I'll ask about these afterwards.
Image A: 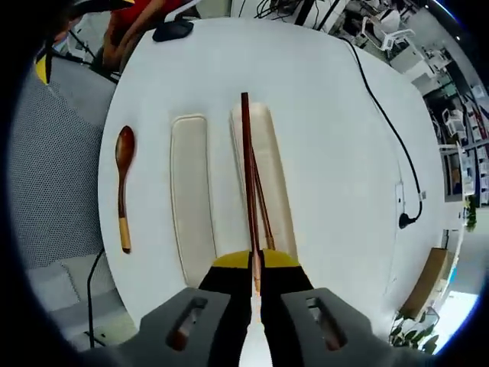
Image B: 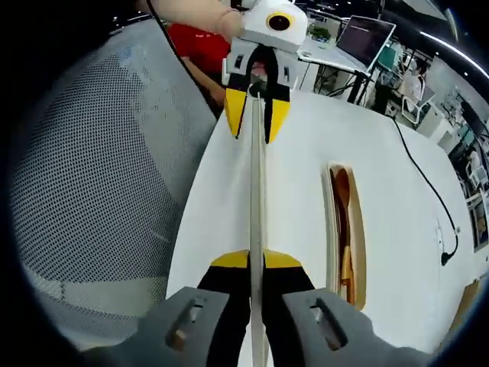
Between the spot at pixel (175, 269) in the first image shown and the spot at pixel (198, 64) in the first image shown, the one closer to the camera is the spot at pixel (175, 269) in the first image shown.
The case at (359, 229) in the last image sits 7.5 inches from the camera.
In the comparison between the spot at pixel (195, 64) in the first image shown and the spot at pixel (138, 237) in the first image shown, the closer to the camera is the spot at pixel (138, 237) in the first image shown.
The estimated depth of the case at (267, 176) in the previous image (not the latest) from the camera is 8.4 inches.
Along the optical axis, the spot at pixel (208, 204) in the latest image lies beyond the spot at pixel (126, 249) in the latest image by 3.4 inches.
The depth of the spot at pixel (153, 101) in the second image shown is 6.9 inches.
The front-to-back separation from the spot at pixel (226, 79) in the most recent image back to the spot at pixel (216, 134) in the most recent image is 6.5 inches.
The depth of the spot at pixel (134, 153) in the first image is 7.5 inches.
